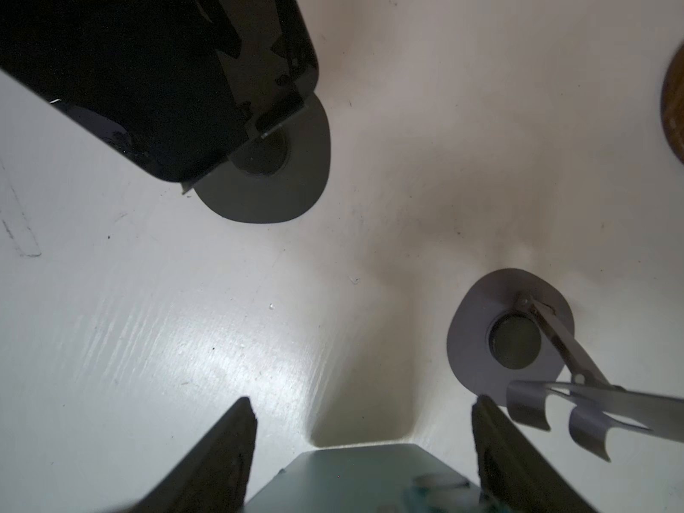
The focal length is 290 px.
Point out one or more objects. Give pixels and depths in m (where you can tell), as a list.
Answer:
- teal-backed phone (366, 480)
- empty purple-grey phone stand (512, 337): 0.176 m

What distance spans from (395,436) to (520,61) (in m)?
0.235

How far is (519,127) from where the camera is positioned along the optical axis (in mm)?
173

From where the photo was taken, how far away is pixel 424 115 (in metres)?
0.171

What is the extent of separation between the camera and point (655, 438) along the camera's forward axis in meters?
0.192

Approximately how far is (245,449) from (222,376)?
0.098 meters

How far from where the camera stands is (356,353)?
0.182 m

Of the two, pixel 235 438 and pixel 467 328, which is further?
pixel 467 328

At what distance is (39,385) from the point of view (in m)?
0.178

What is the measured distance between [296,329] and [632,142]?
245 mm

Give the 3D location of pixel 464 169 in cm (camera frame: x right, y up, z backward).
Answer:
(7.7, 5.1, -17.4)

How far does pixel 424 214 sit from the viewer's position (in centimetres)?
17.6

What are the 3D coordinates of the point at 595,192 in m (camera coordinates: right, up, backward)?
(0.166, 0.039, -0.178)

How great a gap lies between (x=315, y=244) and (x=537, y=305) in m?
0.138

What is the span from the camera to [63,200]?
0.556 ft

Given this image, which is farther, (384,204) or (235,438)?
(384,204)

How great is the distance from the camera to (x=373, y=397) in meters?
0.184
